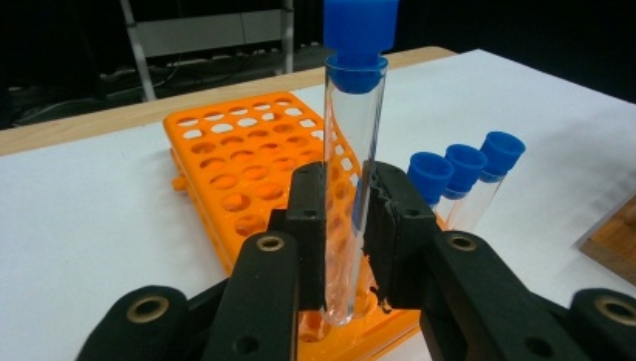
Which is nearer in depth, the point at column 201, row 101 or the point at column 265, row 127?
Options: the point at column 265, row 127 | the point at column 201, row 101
the point at column 265, row 127
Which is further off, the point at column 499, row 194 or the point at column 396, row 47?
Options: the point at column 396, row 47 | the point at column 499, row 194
the point at column 396, row 47
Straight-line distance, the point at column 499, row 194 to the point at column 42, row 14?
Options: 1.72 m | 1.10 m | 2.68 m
1.72 m
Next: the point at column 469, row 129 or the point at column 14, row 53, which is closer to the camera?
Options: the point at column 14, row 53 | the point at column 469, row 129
the point at column 469, row 129
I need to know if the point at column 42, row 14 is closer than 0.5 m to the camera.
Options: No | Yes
No
